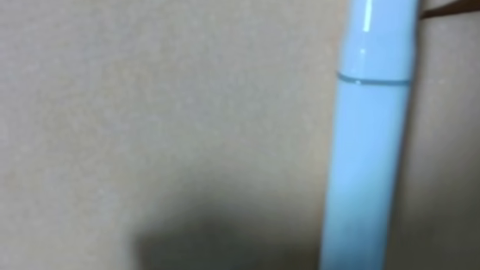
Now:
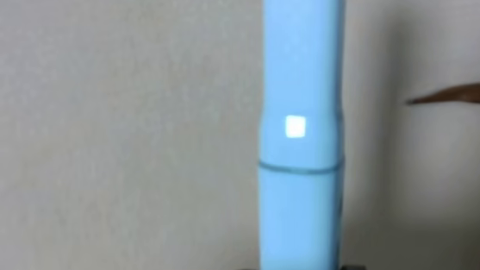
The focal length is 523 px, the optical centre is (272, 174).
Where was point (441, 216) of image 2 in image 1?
[465, 167]
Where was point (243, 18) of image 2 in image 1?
out of view
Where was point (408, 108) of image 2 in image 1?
[420, 23]
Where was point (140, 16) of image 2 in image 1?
out of view
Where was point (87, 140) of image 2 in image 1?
out of view
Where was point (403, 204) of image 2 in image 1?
[415, 155]
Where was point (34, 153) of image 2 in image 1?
out of view
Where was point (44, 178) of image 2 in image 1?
out of view
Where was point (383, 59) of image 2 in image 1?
out of view
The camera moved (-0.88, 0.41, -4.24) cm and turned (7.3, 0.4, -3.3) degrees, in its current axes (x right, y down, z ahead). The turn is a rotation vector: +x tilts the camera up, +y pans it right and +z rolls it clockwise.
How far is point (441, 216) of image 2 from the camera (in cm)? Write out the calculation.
In image 1: (465, 167)
Lens distortion: small
Corrected for the turn = (465, 167) rotated by (-7.3, -0.4, 3.3) degrees = (461, 245)
Shift in y = 245 - 216 = 29 px
Pixels from centre = 245 - 174 = 71 px
Depth = (focal length · move down - pixels from centre · move ahead) / shift = (523 · 0.41 - 71 · (-4.24)) / 29 = (214.43 - (-301.04)) / 29 = 515.47 / 29 = 17.8 cm
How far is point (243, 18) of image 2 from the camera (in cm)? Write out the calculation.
In image 1: out of view, so can't triangulate
Depth ≈ 16.1 cm
